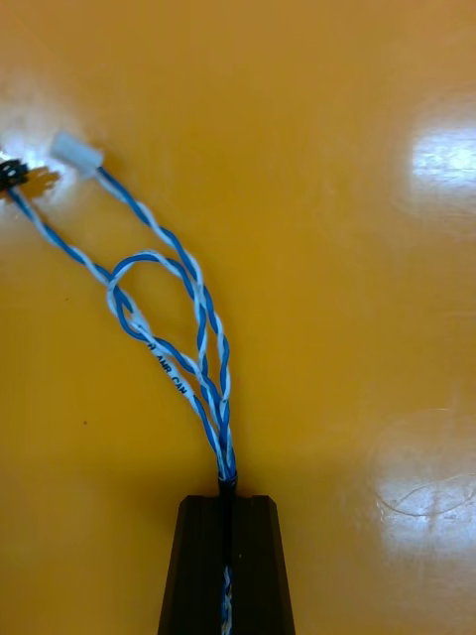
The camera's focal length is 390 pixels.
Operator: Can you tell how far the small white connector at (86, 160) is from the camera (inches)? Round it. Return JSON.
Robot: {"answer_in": 3}
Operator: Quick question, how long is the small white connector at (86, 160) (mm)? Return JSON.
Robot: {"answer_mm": 11}
